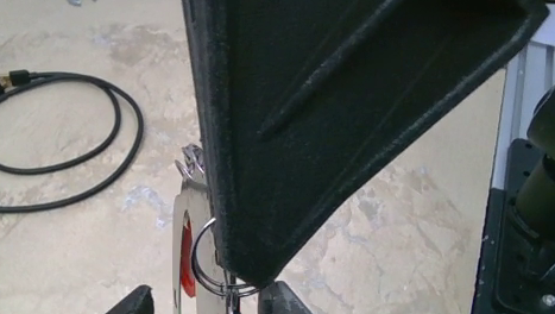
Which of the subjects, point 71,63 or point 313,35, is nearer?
point 313,35

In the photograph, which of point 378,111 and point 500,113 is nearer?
point 378,111

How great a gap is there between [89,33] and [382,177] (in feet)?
1.255

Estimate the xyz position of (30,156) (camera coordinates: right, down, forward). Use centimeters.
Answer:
(-22.8, -0.1, 45.5)

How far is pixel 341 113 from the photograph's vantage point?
10.4 cm

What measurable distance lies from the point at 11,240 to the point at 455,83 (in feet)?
1.268

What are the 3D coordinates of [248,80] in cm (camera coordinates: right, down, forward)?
(-0.6, -1.4, 9.8)

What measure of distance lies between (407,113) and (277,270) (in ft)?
0.143

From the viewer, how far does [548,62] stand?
63.6 cm

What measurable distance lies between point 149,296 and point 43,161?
1.223ft

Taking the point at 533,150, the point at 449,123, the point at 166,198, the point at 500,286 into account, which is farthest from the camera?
the point at 449,123

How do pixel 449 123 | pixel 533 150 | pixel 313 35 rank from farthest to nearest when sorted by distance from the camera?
pixel 449 123
pixel 533 150
pixel 313 35

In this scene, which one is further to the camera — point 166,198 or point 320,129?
point 166,198

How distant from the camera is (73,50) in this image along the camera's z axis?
1.903 feet

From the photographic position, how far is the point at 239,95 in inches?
3.88

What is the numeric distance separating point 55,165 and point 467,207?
1.210 ft

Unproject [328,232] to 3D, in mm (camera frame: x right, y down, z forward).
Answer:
(42, 63, 424)

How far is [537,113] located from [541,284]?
132 mm

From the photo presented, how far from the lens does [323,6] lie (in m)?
0.097

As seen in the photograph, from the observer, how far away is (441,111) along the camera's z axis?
0.102 metres

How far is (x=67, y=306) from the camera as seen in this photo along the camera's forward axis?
0.351 m

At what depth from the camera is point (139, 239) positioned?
1.314 ft

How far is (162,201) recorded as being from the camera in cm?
43.1
